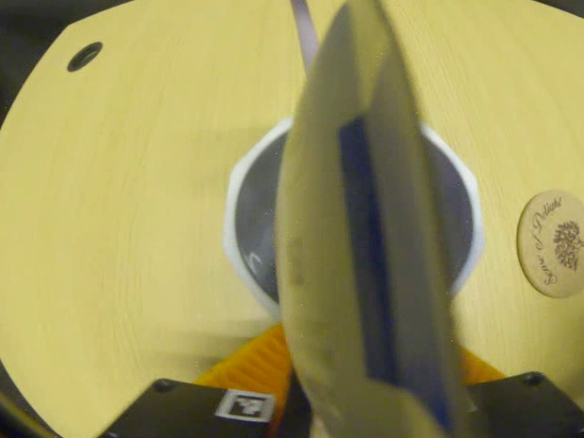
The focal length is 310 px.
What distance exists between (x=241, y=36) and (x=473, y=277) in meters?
0.333

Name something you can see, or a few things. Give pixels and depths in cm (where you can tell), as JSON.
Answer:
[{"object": "toothpaste tube", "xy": [362, 217]}, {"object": "white cup", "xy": [244, 217]}, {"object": "coaster", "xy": [558, 243], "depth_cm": 17.9}, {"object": "wooden tabletop", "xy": [113, 198], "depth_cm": 22.9}]

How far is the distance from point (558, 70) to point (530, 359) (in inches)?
14.64

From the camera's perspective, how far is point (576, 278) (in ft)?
0.556

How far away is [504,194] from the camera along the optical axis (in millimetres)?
197

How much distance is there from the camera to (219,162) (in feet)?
0.735

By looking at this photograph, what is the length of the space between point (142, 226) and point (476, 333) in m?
0.271

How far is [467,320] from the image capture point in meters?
0.183

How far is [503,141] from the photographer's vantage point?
20.6cm

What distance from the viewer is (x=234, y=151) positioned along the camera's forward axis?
22.4cm

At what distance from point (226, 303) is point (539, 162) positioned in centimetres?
29.3

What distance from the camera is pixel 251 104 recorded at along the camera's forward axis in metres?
0.233

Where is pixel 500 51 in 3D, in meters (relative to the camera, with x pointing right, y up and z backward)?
(0.231, 0.214, -0.228)

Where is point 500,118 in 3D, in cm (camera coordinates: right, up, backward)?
(18.8, 10.0, -21.1)

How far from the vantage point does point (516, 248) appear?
0.616ft
